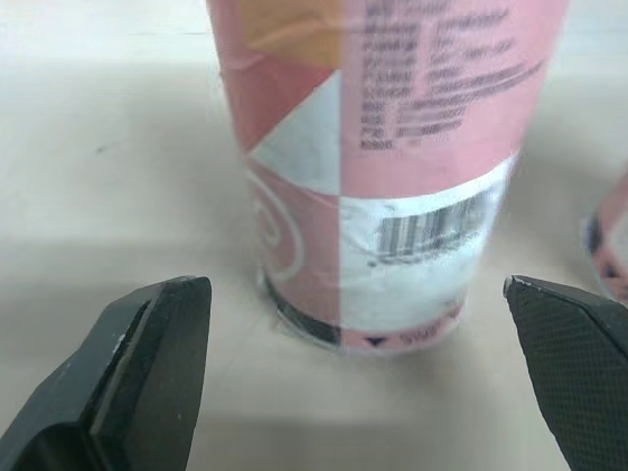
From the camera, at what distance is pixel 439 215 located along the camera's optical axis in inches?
3.27

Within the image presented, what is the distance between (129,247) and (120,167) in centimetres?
4.9

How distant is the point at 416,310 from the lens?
4.04 inches

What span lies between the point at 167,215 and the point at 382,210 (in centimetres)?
9.8

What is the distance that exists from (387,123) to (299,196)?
0.90 inches

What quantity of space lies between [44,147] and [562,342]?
0.21 metres

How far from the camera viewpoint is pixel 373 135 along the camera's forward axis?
0.07 m

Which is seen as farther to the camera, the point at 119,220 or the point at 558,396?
the point at 119,220

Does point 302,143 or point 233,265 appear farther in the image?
point 233,265

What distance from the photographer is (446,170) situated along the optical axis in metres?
0.08

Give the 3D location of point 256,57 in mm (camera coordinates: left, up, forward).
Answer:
(9, 28, 71)

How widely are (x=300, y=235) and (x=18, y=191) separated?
5.35 inches

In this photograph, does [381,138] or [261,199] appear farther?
[261,199]

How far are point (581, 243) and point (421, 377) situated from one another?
7.5cm

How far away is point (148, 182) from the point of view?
16.8cm

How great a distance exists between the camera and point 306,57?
2.58 inches

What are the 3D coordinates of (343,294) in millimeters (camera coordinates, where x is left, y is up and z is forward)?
(-7, -13, 98)

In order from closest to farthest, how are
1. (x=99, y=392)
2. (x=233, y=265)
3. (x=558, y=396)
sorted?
1. (x=99, y=392)
2. (x=558, y=396)
3. (x=233, y=265)

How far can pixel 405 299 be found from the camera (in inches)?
3.89

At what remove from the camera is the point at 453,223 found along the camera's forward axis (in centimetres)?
8.6

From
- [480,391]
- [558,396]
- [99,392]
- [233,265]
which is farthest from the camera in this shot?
[233,265]

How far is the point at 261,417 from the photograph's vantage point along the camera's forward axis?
0.10 metres

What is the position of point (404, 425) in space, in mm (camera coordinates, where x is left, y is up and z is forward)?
(-21, -44, 99)
